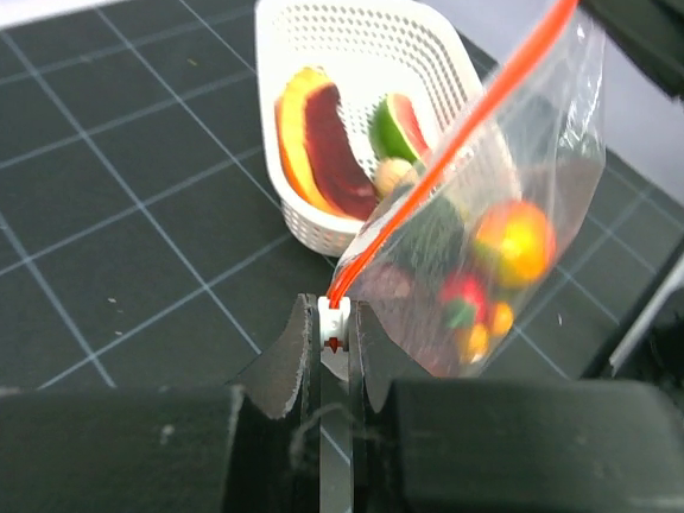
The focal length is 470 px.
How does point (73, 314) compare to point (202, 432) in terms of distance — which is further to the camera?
point (73, 314)

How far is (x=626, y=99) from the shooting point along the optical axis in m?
0.64

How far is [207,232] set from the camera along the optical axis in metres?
0.44

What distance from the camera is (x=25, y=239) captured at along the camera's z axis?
0.40m

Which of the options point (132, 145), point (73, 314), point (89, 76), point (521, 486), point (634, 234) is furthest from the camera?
point (634, 234)

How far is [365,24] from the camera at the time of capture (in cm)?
58.6

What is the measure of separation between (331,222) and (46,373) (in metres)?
0.24

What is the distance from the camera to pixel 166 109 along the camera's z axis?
51.3 centimetres

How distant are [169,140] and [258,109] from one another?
0.363 feet

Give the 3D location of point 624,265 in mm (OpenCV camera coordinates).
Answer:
(328, 10, 535)

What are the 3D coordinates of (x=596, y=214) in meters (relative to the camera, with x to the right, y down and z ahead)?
(0.316, -0.052, 0.571)

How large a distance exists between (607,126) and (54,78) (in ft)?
2.37

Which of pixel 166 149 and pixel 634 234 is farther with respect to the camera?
pixel 634 234

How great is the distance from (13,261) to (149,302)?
117 mm

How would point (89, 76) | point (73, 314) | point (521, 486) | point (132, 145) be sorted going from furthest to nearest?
point (89, 76) > point (132, 145) > point (73, 314) > point (521, 486)

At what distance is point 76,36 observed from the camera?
54.5 cm

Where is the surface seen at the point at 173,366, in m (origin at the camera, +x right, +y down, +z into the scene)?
(-0.134, 0.087, 0.372)

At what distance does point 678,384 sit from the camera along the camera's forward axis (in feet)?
1.47

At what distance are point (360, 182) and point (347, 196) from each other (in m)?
0.03

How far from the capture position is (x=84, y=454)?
0.103 feet

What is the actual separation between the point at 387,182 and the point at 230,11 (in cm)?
35.9

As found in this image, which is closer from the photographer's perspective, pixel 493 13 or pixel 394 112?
pixel 394 112

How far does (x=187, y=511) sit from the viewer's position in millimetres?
29
